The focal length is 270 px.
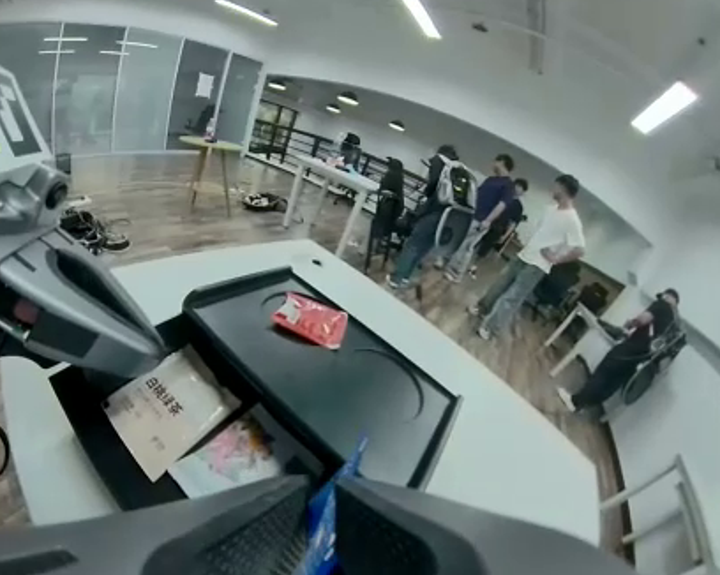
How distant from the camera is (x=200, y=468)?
0.459 feet

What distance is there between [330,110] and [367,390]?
6.006m

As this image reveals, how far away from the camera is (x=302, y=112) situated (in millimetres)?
5184

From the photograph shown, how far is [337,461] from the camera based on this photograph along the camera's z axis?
14.3 centimetres

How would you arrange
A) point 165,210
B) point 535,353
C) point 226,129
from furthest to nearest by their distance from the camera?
point 226,129
point 535,353
point 165,210

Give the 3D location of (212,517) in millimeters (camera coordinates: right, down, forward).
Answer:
(-40, 62, 49)

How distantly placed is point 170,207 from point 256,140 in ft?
11.897

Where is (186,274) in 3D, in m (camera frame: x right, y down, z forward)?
(-0.256, -0.029, 0.351)

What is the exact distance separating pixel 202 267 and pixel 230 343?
10.07 inches

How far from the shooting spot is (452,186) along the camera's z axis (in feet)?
6.947

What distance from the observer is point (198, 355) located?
216mm

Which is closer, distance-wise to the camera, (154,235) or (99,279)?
(99,279)

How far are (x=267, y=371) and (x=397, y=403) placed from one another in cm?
11.1

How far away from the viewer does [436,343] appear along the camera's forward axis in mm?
465

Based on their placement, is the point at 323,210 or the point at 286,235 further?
the point at 323,210

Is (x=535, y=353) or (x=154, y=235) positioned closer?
(x=154, y=235)

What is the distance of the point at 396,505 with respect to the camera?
0.066 metres

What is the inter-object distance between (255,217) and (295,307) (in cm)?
279.7

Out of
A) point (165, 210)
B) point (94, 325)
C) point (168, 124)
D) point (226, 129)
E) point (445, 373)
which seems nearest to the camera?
point (94, 325)

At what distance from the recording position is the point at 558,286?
3.898 metres

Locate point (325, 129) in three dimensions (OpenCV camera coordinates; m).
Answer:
(-0.610, -3.204, 5.162)

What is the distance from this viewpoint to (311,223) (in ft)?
10.422

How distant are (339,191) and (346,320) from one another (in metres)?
4.584
